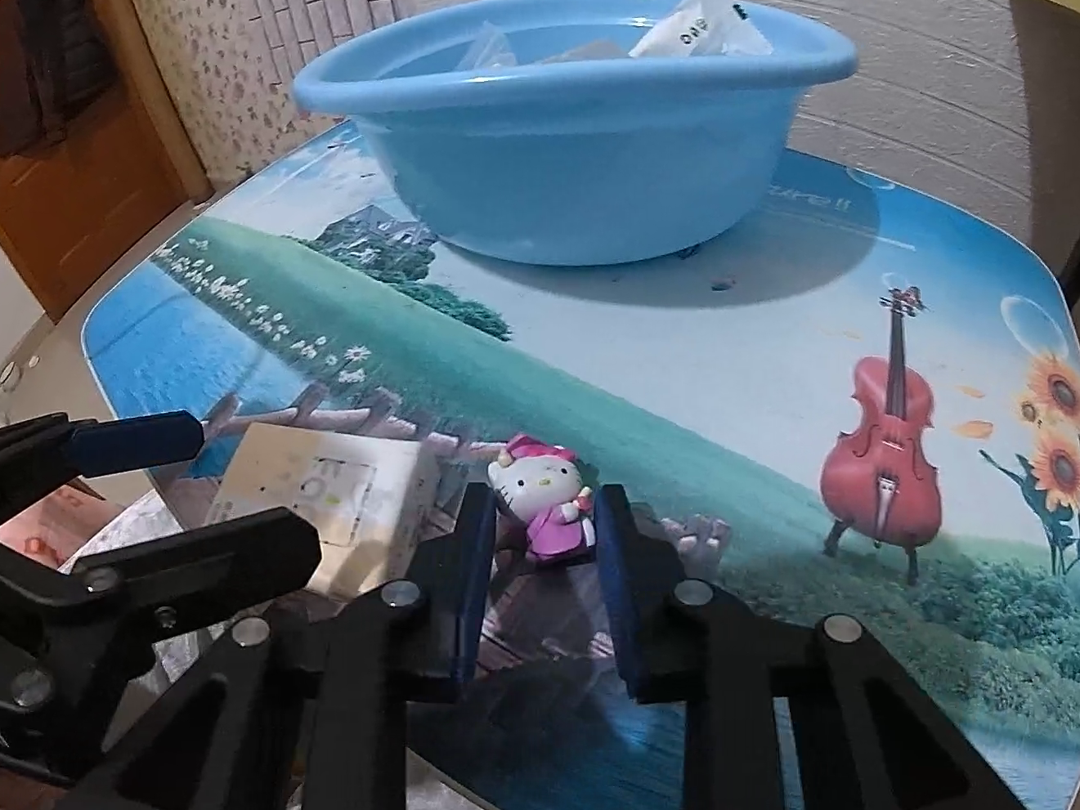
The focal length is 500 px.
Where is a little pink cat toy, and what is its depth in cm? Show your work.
Location: (533, 476)
Edges: (513, 514), (580, 478)
Size in pixels = √((580 - 513)² + (514 - 478)²) = 76 px
Actual size ≈ 1.9 cm
Depth = focal length · actual size / size in pixels = 500 · 1.9 / 76 = 12.5 cm
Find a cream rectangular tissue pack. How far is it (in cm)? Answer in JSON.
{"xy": [365, 494], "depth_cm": 12.1}
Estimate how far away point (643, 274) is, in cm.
20.2
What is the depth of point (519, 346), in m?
0.18
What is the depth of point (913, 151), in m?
0.46
